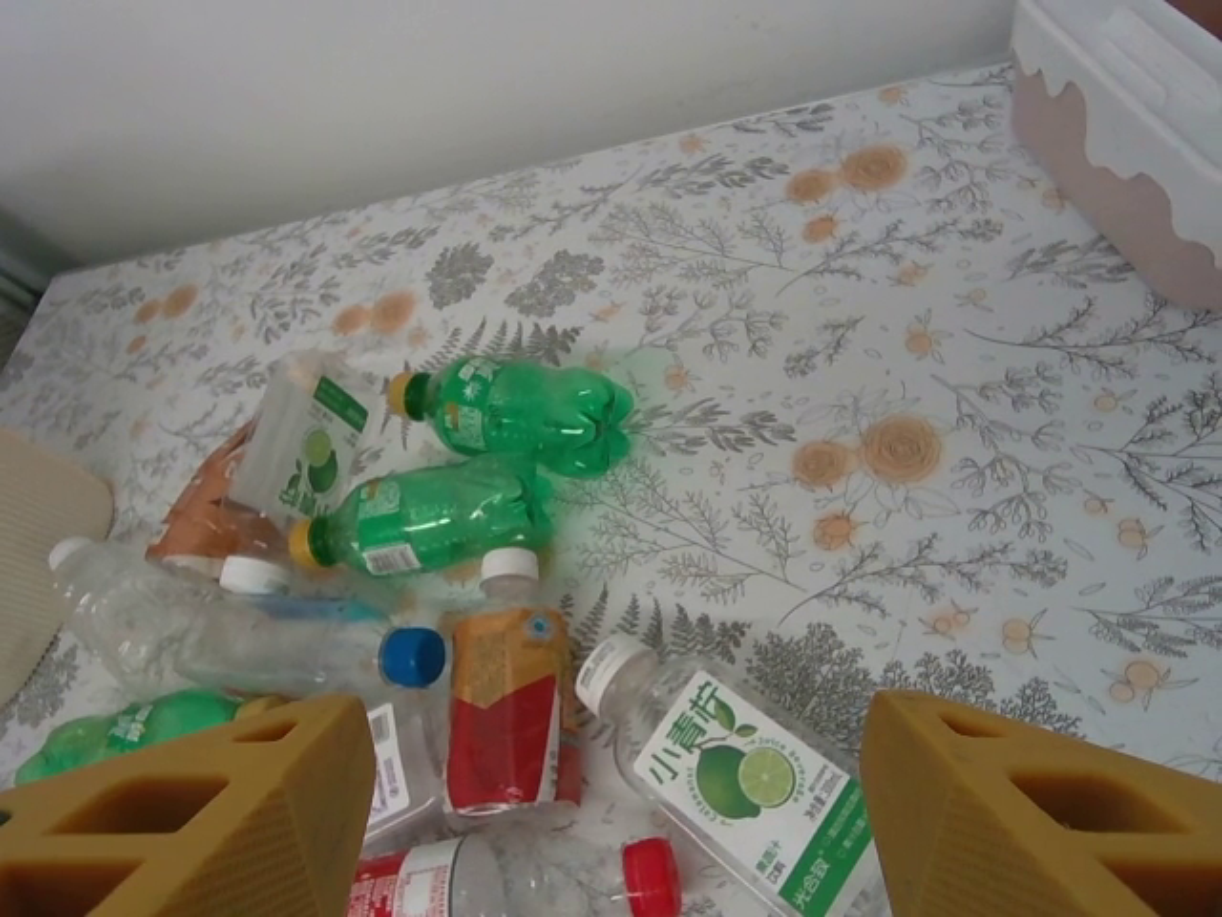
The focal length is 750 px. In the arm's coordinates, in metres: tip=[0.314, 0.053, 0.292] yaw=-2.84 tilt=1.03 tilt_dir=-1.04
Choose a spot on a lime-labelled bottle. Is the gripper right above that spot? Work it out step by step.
Lime-labelled bottle: at (485, 405)
Going straight down, the gripper lands at: (833, 838)
Offset right in the picture ≈ -0.156 m
Offset up in the picture ≈ 0.220 m
Picture right, in the arm's axes = (cos(yaw), sin(yaw)) = (cos(-2.84), sin(-2.84)) = (-0.955, -0.297)
Picture up, in the arm's axes = (-sin(yaw), cos(yaw)) = (0.297, -0.955)
Move = offset right * picture right + offset up * picture up = -0.156 * (-0.955, -0.297) + 0.220 * (0.297, -0.955) = (0.214, -0.164) m
Target = tip + move = (0.314, 0.053) + (0.214, -0.164) = (0.528, -0.111) m
Distance to move = sqrt(0.214^2 + (-0.164)^2) = 0.270 m
Lined up (within 0.02 m)? 0.270 >= 0.02, so no
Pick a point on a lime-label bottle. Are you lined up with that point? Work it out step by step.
Lime-label bottle: at (766, 793)
Going straight down, the gripper lands at: (833, 838)
Offset right in the picture ≈ -0.024 m
Offset up in the picture ≈ 0.017 m
Picture right, in the arm's axes = (cos(yaw), sin(yaw)) = (cos(-2.84), sin(-2.84)) = (-0.955, -0.297)
Picture up, in the arm's axes = (-sin(yaw), cos(yaw)) = (0.297, -0.955)
Move = offset right * picture right + offset up * picture up = -0.024 * (-0.955, -0.297) + 0.017 * (0.297, -0.955) = (0.028, -0.009) m
Target = tip + move = (0.314, 0.053) + (0.028, -0.009) = (0.342, 0.044) m
Distance to move = sqrt(0.028^2 + (-0.009)^2) = 0.029 m
Lined up (within 0.02 m)? 0.029 >= 0.02, so no
